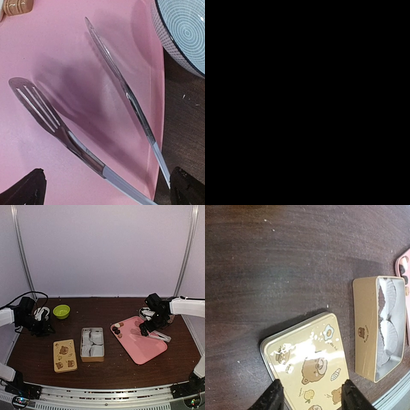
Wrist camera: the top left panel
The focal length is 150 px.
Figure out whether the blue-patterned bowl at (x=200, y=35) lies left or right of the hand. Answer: right
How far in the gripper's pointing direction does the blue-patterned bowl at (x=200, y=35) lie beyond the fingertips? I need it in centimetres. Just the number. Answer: 7.8
